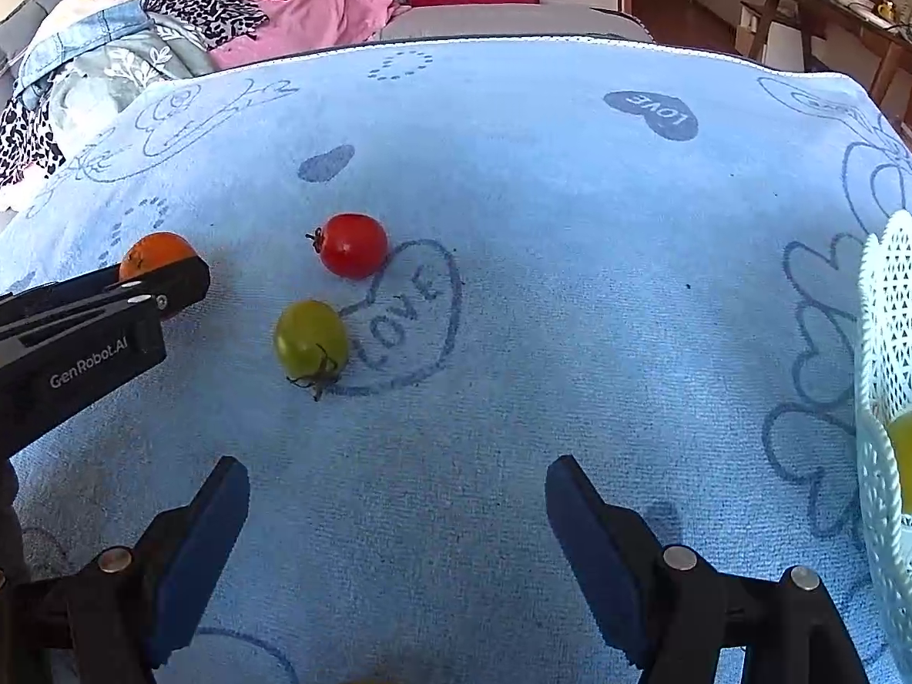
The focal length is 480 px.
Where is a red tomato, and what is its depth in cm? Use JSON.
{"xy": [353, 244], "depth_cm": 19.2}
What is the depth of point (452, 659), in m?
0.11
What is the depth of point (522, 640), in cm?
11.1
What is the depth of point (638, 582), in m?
0.07
